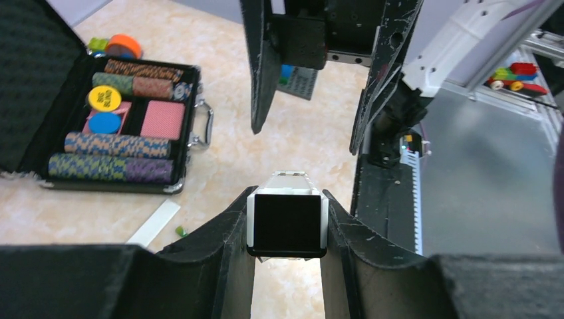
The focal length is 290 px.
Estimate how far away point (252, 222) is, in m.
0.103
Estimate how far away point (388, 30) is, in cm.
17.7
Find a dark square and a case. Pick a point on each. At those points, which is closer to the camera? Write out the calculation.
Dark square: at (286, 212), depth ≈ 10.2 cm
Case: at (50, 66), depth ≈ 48.9 cm
Comparison: 10.2 < 48.9
Answer: dark square
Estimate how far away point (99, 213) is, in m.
0.439
